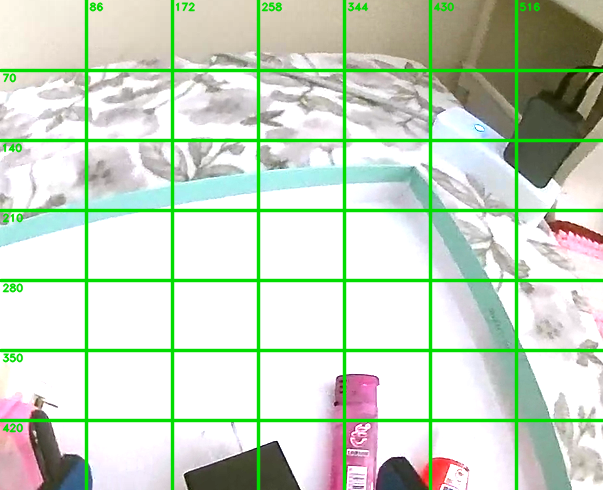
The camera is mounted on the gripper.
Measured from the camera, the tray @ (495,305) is 7.7 in away.
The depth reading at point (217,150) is 10.8 in.
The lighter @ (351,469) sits 5.7 in from the camera.
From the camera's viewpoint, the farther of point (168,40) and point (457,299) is point (168,40).
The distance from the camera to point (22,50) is 13.8 in.
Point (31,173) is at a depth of 9.7 in.
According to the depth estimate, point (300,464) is 6.1 in from the camera.
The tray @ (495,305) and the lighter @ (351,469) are 4.5 in apart.
